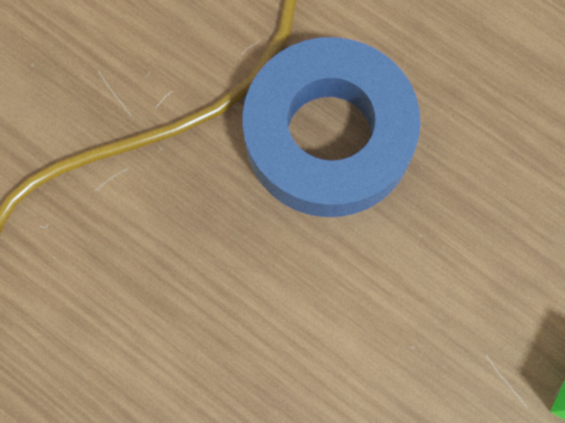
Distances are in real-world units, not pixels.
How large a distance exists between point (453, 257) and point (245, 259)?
0.077 meters

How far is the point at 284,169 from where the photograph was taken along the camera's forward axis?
31.4 cm

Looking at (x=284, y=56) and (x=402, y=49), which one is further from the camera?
(x=402, y=49)

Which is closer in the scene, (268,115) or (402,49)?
(268,115)

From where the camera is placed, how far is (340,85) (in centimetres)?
32.9

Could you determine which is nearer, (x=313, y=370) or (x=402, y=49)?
(x=313, y=370)

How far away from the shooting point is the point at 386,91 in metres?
0.321

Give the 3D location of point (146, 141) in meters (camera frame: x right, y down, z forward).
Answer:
(-0.052, -0.027, 0.332)

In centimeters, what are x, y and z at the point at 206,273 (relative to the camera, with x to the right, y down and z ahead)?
(-2.8, 2.3, 32.4)

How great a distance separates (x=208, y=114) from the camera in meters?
0.335

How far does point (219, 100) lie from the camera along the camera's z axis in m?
0.336

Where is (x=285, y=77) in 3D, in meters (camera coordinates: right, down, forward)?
(0.001, -0.049, 0.322)

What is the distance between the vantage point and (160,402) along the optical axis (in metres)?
0.313

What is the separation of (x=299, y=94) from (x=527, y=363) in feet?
0.420

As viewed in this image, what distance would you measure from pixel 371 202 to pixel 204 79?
8.2 centimetres

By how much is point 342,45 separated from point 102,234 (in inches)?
4.48

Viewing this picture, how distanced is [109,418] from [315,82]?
0.467 ft

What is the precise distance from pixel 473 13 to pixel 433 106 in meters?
0.043

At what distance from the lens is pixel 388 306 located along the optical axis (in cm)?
32.0

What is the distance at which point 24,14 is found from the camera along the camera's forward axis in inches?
13.80

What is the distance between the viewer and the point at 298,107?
1.107ft
